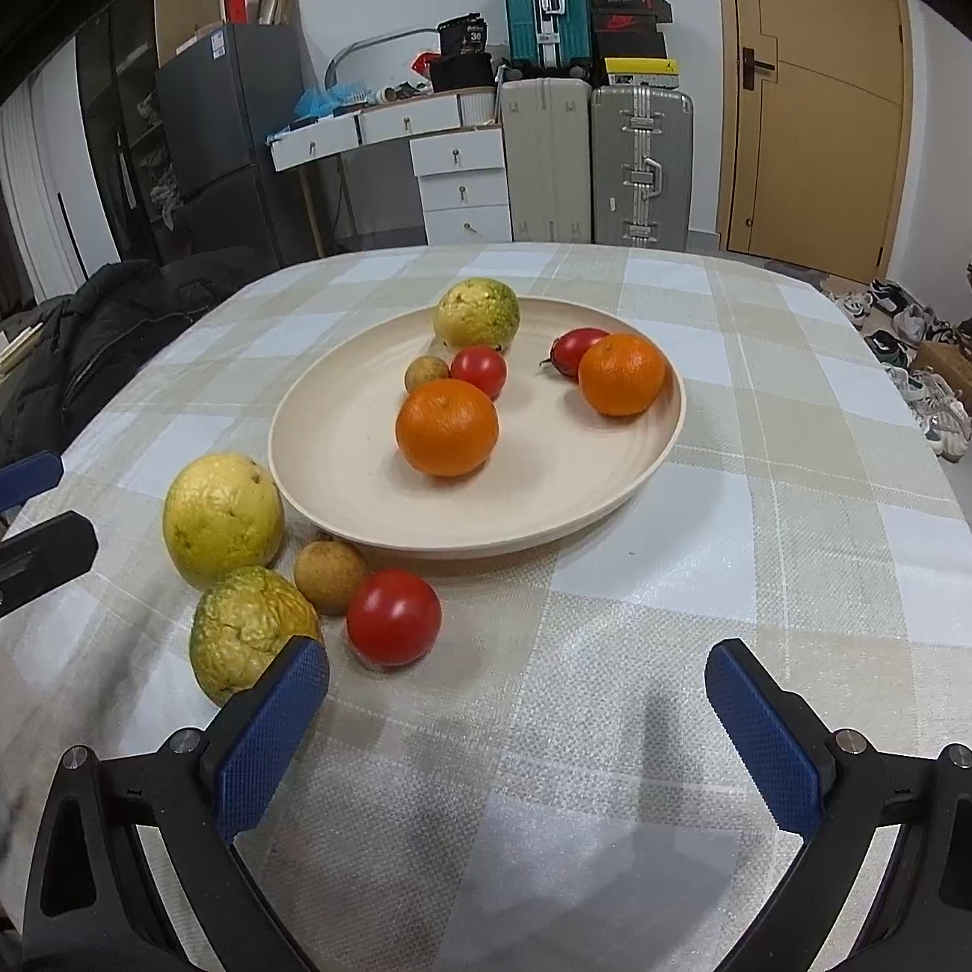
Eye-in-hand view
(1) Hey, how wide's the red tomato at column 393, row 615, in millimeters?
Solution: 29 mm
(2) How far away does the dark jacket sit from the point where this was shot, in millimeters?
Solution: 609 mm
(3) distance from camera to the plate, in millimeters?
Solution: 198 mm
